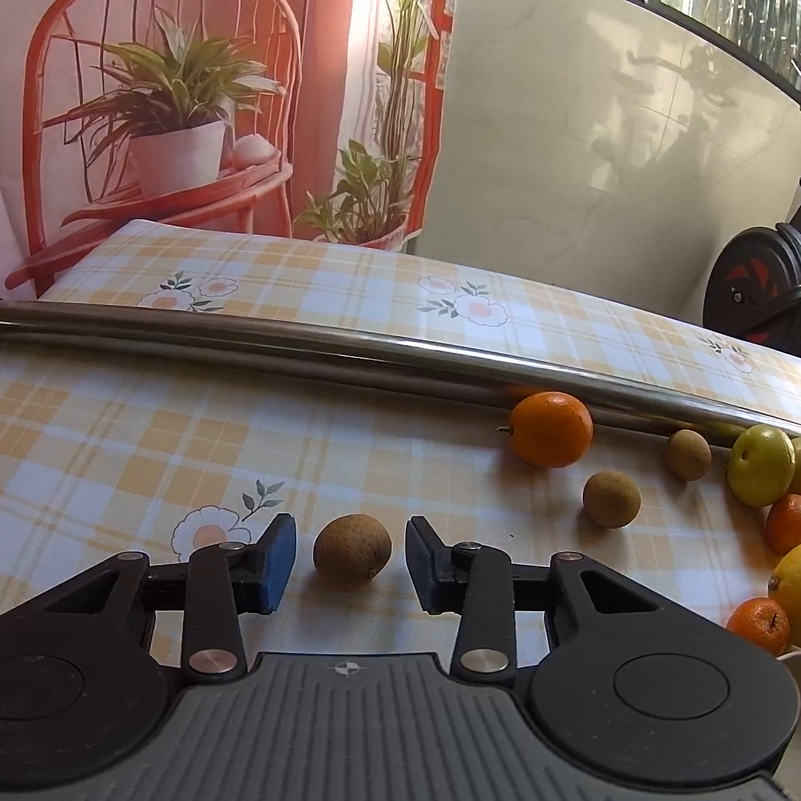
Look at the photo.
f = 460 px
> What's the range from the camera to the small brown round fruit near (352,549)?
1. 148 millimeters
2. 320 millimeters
1
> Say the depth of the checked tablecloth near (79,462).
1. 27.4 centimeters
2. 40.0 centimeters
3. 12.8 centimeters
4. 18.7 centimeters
4
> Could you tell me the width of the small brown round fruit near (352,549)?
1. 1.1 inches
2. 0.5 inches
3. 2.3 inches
1
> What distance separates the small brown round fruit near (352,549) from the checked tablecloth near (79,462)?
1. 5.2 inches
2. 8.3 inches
1
